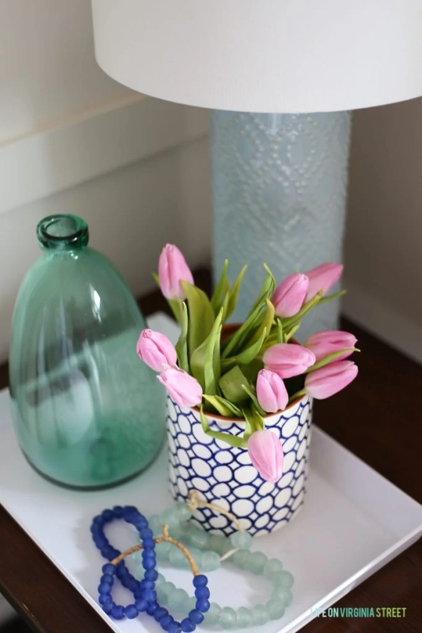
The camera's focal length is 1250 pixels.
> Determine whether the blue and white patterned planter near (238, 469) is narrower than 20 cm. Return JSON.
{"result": true}
